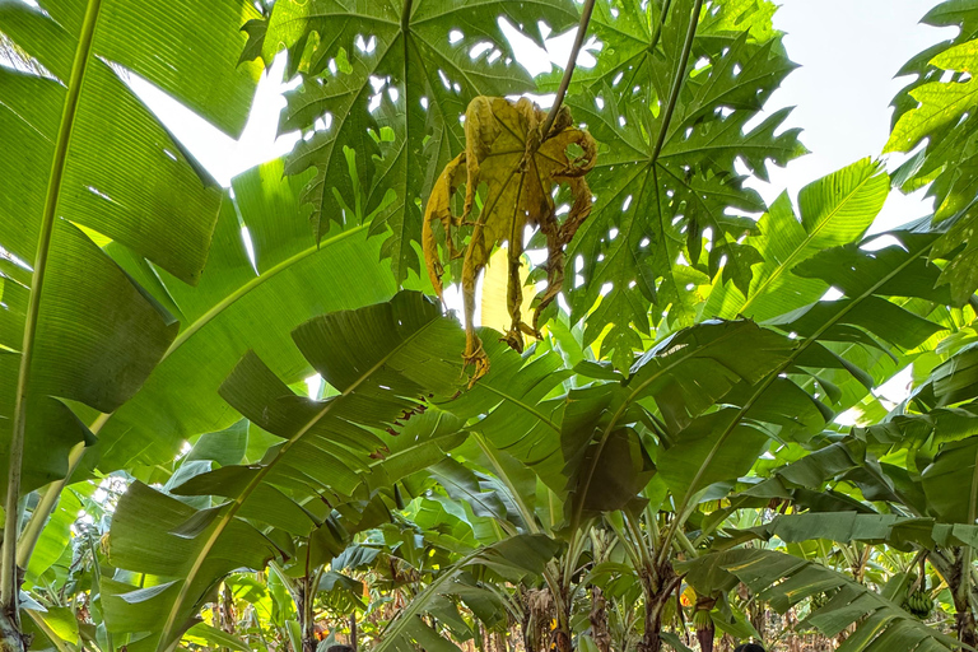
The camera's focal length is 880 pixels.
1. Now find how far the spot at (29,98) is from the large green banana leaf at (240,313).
3.4 feet
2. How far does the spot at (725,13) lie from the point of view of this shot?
6.8 feet
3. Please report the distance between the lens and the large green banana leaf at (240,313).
10.2 feet
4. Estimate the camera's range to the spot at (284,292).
10.3 feet
